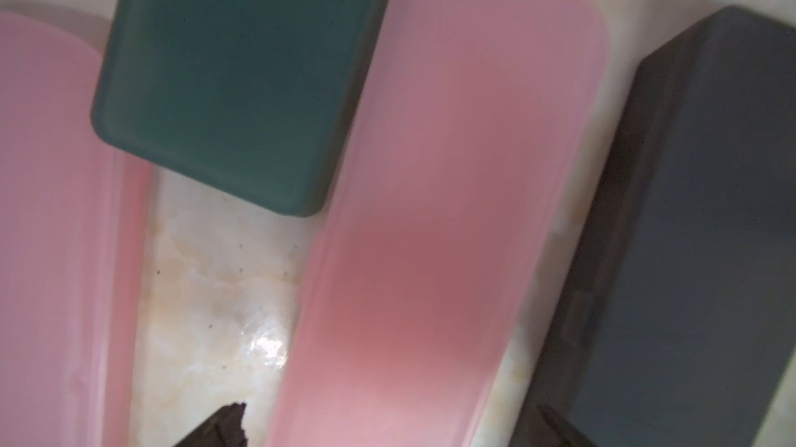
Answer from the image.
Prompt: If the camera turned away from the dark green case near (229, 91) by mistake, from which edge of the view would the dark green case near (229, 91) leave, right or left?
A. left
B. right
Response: A.

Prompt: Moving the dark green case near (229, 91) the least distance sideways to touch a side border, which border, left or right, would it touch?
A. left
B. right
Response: A.

